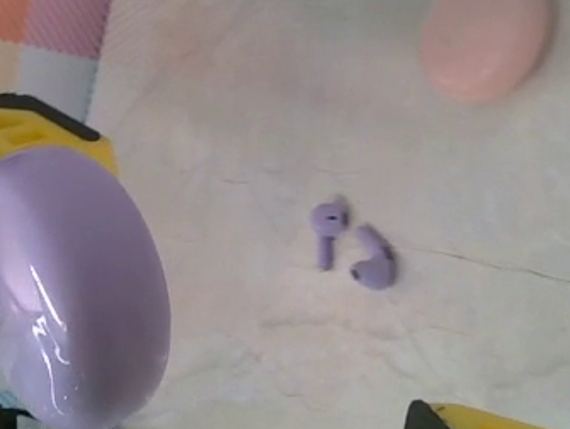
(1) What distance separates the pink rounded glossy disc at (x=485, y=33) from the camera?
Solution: I'd estimate 0.241 metres.
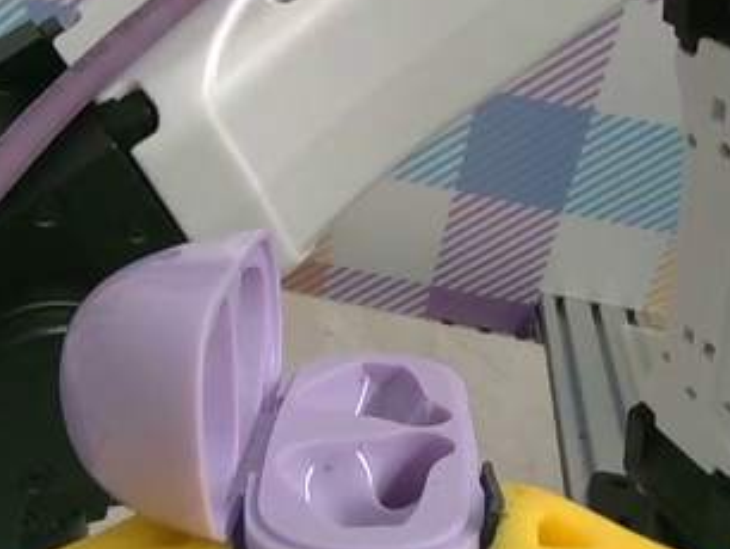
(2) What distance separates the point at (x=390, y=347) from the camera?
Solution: I'd estimate 0.679 metres.
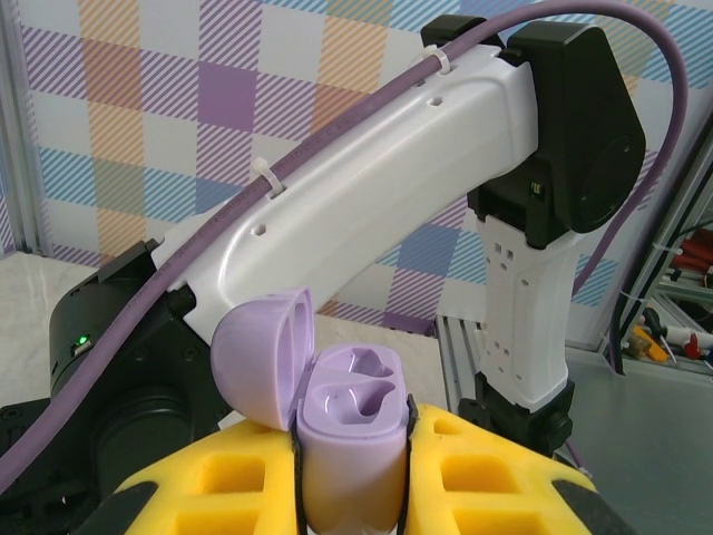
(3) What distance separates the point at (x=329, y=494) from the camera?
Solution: I'd estimate 0.071 metres.
